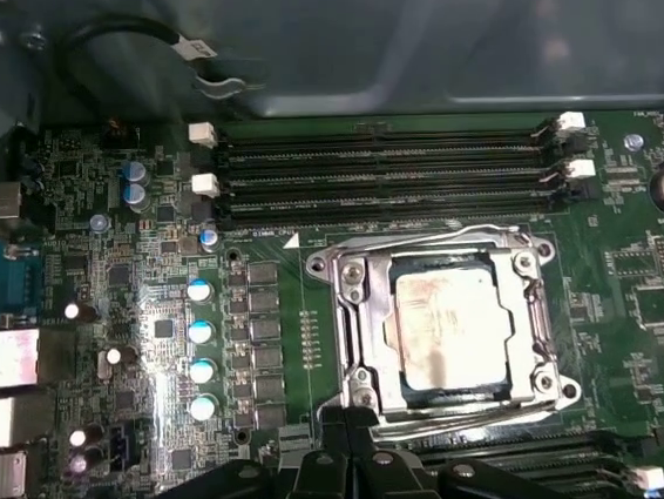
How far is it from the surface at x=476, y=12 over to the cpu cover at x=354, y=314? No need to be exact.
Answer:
approx. 11 centimeters
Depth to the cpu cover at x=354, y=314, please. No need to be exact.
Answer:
approx. 17 centimeters
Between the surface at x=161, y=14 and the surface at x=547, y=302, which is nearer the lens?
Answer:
the surface at x=161, y=14
